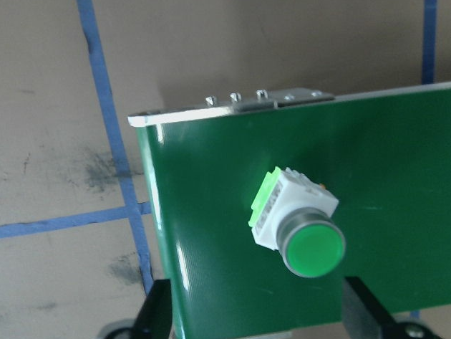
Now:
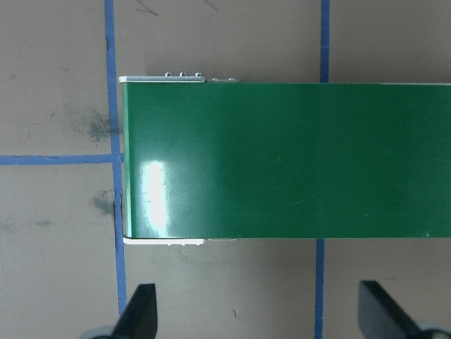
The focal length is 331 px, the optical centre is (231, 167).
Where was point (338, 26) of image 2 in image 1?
out of view
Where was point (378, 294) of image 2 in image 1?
on the gripper
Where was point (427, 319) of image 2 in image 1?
out of view
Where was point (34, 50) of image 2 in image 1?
out of view
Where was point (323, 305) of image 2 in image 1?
hidden
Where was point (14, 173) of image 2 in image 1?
out of view
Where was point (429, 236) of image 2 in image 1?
out of view
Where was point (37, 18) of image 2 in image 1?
out of view
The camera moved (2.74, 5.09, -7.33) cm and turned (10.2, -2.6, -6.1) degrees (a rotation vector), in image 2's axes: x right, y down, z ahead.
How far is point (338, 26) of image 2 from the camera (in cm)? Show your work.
Same point in image 1: out of view, so can't triangulate
Depth ≈ 37.4 cm
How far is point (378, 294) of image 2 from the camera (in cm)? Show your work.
Same point in image 1: it moves with the camera, so can't triangulate
Depth ≈ 13.0 cm
